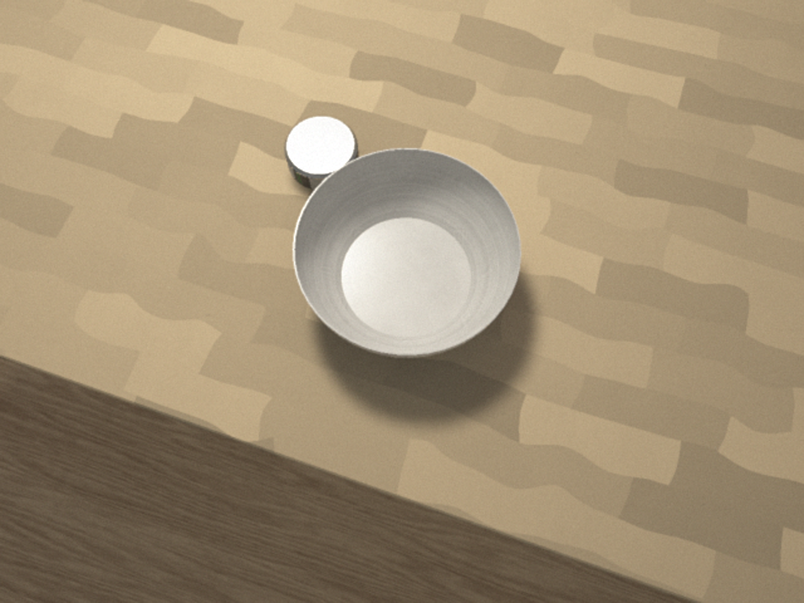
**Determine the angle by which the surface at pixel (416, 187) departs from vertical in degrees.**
~34°

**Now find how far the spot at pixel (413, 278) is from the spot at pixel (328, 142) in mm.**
~187 mm

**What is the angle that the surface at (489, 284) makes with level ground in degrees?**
~53°

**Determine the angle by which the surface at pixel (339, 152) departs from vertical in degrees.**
~90°

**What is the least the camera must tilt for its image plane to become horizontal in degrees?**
~21°

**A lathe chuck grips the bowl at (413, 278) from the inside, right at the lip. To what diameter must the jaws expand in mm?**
~225 mm

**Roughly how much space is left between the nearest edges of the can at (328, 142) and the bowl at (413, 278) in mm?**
~35 mm

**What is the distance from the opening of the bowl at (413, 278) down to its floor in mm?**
~77 mm

